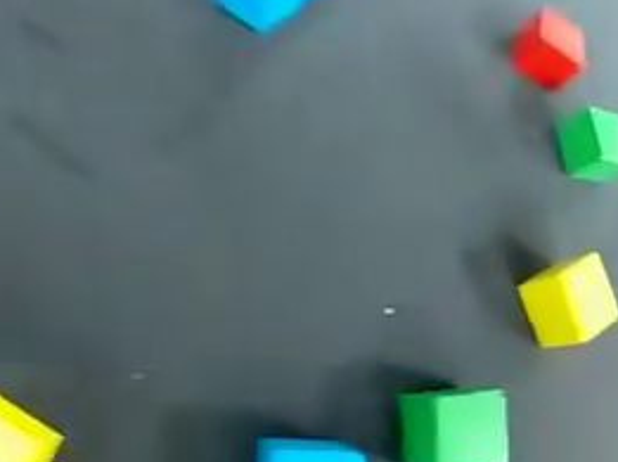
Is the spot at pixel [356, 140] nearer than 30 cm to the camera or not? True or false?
true

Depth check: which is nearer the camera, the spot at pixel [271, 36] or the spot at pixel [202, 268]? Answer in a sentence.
The spot at pixel [202, 268] is closer to the camera.

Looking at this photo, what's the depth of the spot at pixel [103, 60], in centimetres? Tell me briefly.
About 19.5 cm from the camera.

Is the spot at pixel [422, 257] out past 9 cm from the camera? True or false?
true

